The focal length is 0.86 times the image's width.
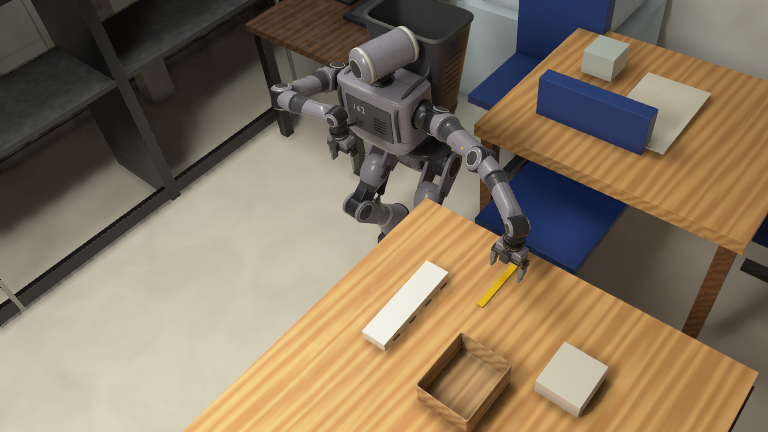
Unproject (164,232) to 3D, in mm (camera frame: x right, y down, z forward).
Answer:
(-1178, 89, 3540)

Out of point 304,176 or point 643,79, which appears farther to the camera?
point 304,176

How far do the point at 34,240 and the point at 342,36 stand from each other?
6.590ft

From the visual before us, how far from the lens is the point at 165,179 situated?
3586 mm

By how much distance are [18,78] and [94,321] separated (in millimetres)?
1230

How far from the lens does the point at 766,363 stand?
106.66 inches

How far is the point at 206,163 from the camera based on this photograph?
377.3 cm

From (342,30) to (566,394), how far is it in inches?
85.71

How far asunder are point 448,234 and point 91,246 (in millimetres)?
2047

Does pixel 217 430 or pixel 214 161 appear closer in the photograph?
pixel 217 430

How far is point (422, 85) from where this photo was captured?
2.389 meters

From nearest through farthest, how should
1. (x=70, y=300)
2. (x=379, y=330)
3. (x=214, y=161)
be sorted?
(x=379, y=330)
(x=70, y=300)
(x=214, y=161)

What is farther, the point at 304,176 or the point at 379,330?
the point at 304,176

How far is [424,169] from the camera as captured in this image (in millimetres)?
2773

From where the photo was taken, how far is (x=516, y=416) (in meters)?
1.857

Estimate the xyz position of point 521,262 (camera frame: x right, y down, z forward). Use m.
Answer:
(0.428, 0.145, 2.052)

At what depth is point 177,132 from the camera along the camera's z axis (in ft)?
13.480

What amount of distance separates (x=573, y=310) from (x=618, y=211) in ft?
2.511

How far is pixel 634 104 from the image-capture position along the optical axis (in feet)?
8.018

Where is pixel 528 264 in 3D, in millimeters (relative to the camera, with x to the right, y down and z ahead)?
(453, 152, 2069)

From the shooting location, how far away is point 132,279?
10.959 ft

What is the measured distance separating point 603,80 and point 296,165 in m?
1.760

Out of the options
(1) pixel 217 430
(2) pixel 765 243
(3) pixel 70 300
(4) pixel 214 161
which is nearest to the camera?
(1) pixel 217 430
